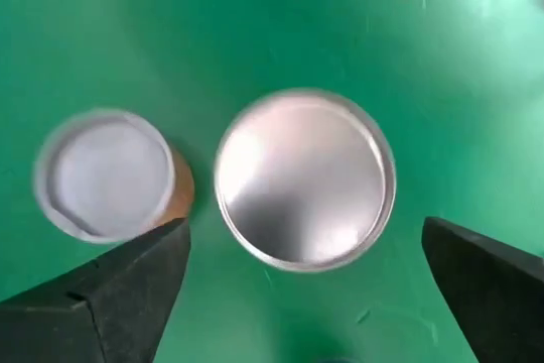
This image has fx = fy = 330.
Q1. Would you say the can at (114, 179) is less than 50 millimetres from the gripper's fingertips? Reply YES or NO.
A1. NO

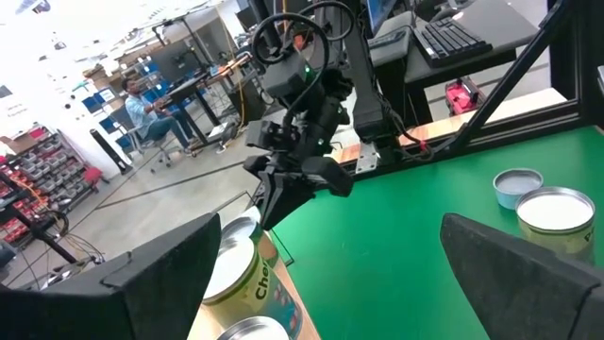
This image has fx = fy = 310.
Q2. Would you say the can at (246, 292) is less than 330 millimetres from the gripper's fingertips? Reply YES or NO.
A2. YES

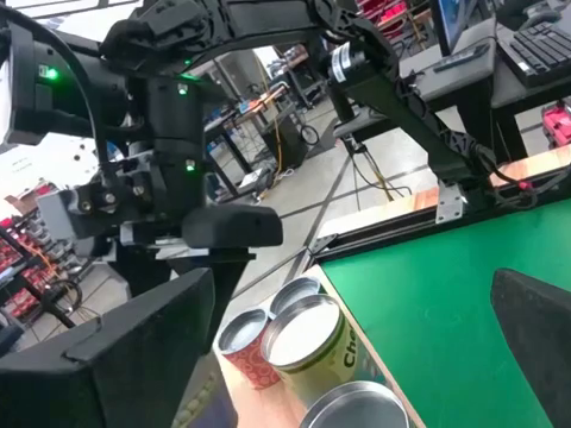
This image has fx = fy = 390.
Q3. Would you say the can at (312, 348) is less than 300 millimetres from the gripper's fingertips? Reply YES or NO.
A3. YES

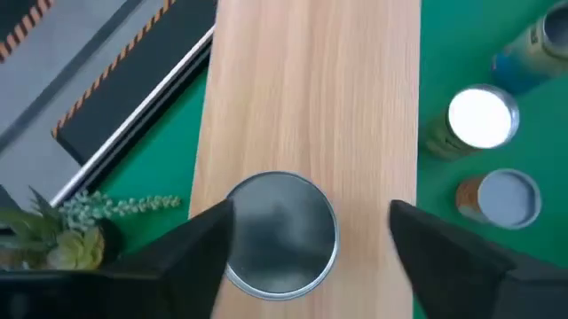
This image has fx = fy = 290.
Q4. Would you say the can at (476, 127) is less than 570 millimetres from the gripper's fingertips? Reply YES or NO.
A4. YES

